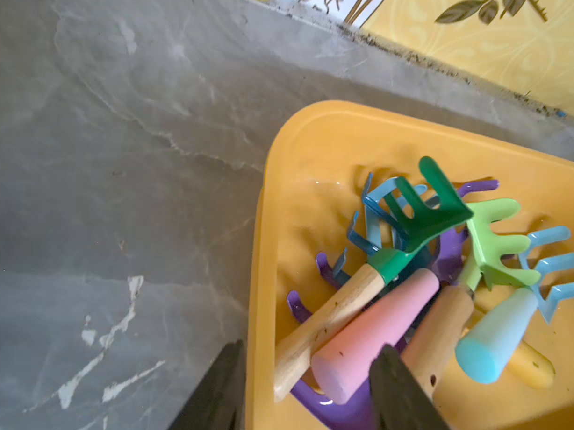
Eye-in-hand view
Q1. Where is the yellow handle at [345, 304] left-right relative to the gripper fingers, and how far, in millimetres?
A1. Probably 21 millimetres right.

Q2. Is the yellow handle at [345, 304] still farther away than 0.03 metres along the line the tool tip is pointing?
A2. Yes

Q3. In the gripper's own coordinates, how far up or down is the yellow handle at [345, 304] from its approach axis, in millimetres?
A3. It's 33 millimetres down in the gripper's frame.

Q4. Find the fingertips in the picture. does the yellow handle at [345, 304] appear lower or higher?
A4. The yellow handle at [345, 304] is higher in the picture.

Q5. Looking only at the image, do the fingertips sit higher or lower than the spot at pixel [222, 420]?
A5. In the image, the fingertips appear higher than the spot at pixel [222, 420].

